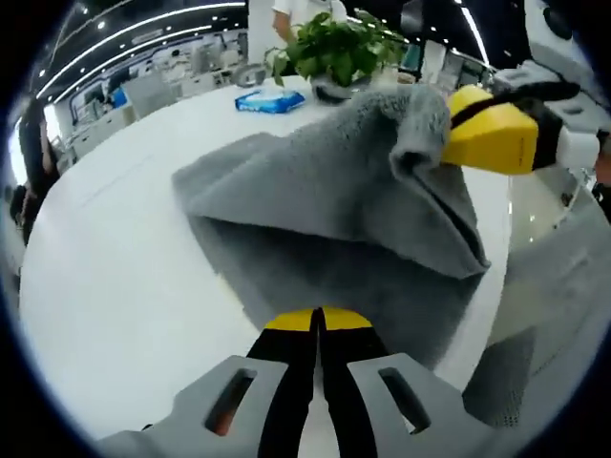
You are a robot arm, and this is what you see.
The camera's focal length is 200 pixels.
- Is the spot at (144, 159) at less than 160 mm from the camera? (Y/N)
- N
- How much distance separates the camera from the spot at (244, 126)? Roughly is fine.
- about 379 mm
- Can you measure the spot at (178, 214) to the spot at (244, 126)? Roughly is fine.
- about 261 mm
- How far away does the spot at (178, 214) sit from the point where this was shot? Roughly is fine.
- about 204 mm
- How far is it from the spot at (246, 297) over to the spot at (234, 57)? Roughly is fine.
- about 3256 mm
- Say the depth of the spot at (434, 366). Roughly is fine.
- about 106 mm
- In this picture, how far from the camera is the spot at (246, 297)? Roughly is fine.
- about 147 mm
